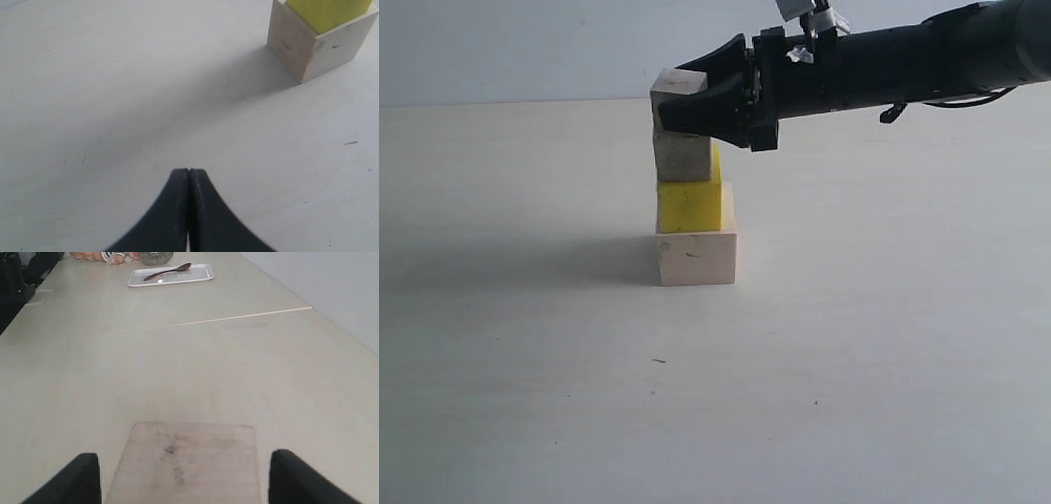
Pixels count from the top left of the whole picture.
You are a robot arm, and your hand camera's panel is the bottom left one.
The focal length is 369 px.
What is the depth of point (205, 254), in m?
1.458
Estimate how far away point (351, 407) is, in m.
0.516
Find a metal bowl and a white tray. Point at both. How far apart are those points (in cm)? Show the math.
Metal bowl: at (155, 252), depth ≈ 136.9 cm
White tray: at (197, 275), depth ≈ 117.4 cm
Gap in the image plane ≈ 19.9 cm
Depth gap = 136.9 − 117.4 = 19.5 cm
Straight-line distance = √(gap in the image plane² + depth gap²) = √(19.9² + 19.5²) = 27.9 cm
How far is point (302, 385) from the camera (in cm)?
57.1
